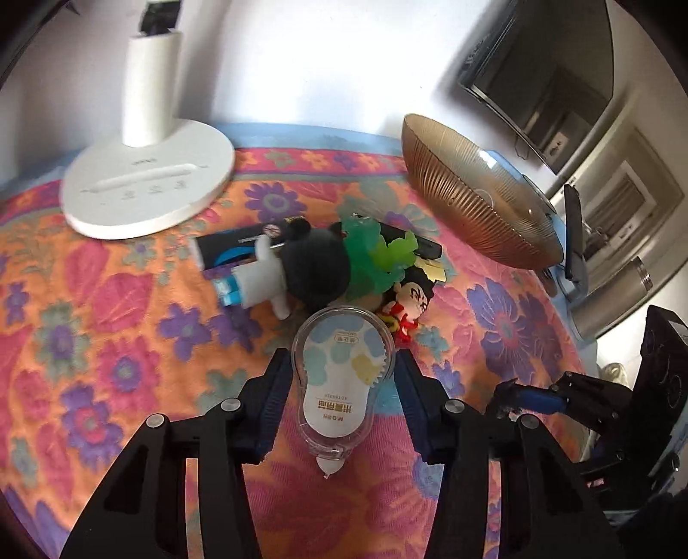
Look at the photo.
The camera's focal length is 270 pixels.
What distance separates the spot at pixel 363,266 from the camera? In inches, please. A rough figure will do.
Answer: about 6 inches
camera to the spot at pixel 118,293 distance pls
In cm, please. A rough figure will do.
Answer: about 11 centimetres
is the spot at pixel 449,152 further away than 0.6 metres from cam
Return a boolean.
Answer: false
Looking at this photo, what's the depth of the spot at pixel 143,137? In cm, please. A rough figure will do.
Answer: about 15 centimetres
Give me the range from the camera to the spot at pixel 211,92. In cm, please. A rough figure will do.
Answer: about 21 centimetres
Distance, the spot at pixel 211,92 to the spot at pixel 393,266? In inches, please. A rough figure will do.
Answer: about 11 inches
